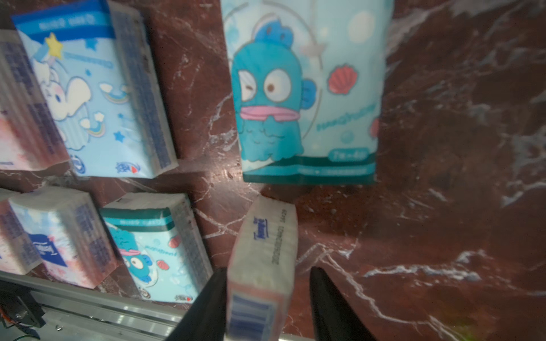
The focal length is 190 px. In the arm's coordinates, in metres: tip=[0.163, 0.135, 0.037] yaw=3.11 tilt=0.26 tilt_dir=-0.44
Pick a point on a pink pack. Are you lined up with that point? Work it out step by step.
Pink pack: pixel (263, 236)
Where the gripper would land: (269, 277)
Error right in the picture: about -0.003 m
Error up in the picture: about 0.023 m
Picture right, in the arm's axes = (cos(yaw), sin(yaw)) = (cos(3.11), sin(3.11)) = (-1.000, 0.032)
Picture up, in the arm's axes = (-sin(yaw), cos(yaw)) = (-0.032, -1.000)
Move = error right * picture right + error up * picture up = -0.003 * (-1.000, 0.032) + 0.023 * (-0.032, -1.000) = (0.002, -0.023) m
Target = tip + move = (0.163, 0.135) + (0.002, -0.023) = (0.165, 0.112) m
Distance to move = sqrt(0.002^2 + (-0.023)^2) = 0.023 m
Lined up (within 0.02 m)? 0.023 >= 0.02, so no
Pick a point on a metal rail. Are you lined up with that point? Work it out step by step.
Metal rail: pixel (88, 312)
Where the gripper would land: (269, 277)
Error right in the picture: about -0.247 m
Error up in the picture: about -0.170 m
Picture right, in the arm's axes = (cos(yaw), sin(yaw)) = (cos(3.11), sin(3.11)) = (-1.000, 0.032)
Picture up, in the arm's axes = (-sin(yaw), cos(yaw)) = (-0.032, -1.000)
Move = error right * picture right + error up * picture up = -0.247 * (-1.000, 0.032) + (-0.170) * (-0.032, -1.000) = (0.252, 0.162) m
Target = tip + move = (0.163, 0.135) + (0.252, 0.162) = (0.415, 0.297) m
Distance to move = sqrt(0.252^2 + 0.162^2) = 0.300 m
Lined up (within 0.02 m)? 0.300 >= 0.02, so no
